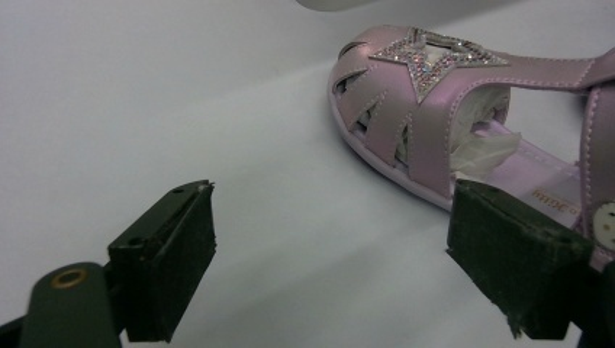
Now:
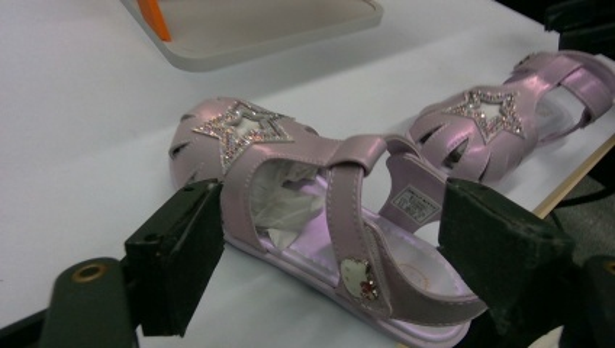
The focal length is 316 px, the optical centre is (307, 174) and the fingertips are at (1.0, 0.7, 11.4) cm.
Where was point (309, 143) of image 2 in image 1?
[534, 66]
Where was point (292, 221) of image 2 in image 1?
[483, 164]
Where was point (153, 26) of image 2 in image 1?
out of view
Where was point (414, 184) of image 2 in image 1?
out of view
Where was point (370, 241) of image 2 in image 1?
out of view
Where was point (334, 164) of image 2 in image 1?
[596, 84]
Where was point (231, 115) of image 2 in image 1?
[413, 40]
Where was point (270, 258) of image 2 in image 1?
[450, 206]
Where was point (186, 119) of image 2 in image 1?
[352, 48]
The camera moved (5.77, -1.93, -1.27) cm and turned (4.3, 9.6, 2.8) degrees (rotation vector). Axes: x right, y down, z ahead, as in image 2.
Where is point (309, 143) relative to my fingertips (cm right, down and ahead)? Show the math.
In image 1: (534, 66)
Lens distortion: small
Corrected for the turn = (534, 66) rotated by (-4.3, -9.6, -2.8) degrees = (454, 92)
Disparity in x = 454 - 309 = 145 px
Pixels from centre = 454 - 307 = 147 px
Depth = (focal length × move right - pixels from centre × move ahead) / disparity = (316 × 5.77 - 147 × (-1.27)) / 145 = (1823.32 - (-186.69)) / 145 = 2010.01 / 145 = 13.9 cm
Right of the camera = (x - centre x) × depth / focal length = (309 - 307) × 13.9 / 316 = 0.1 cm
Down from the camera = (y - centre y) × depth / focal length = (143 - 174) × 13.9 / 316 = -1.4 cm
From the fingertips = (right, down, depth) - fingertips = (0.1, -1.4, 13.9) - (1.0, 0.7, 11.4) = (-0.9, -2.1, 2.5) cm
If I closed now, would that point be between the fingertips? no
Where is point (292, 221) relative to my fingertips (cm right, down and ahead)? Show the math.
In image 1: (483, 164)
Lens distortion: small
Corrected for the turn = (483, 164) rotated by (-4.3, -9.6, -2.8) degrees = (419, 181)
Disparity in x = 419 - 292 = 127 px
Pixels from centre = 419 - 307 = 112 px
Depth = (focal length × move right - pixels from centre × move ahead) / disparity = (316 × 5.77 - 112 × (-1.27)) / 127 = (1823.32 - (-142.24)) / 127 = 1965.56 / 127 = 15.5 cm
Right of the camera = (x - centre x) × depth / focal length = (292 - 307) × 15.5 / 316 = -0.7 cm
Down from the camera = (y - centre y) × depth / focal length = (221 - 174) × 15.5 / 316 = 2.3 cm
From the fingertips = (right, down, depth) - fingertips = (-0.7, 2.3, 15.5) - (1.0, 0.7, 11.4) = (-1.7, 1.6, 4.1) cm
If I closed now, would that point be between the fingertips? no
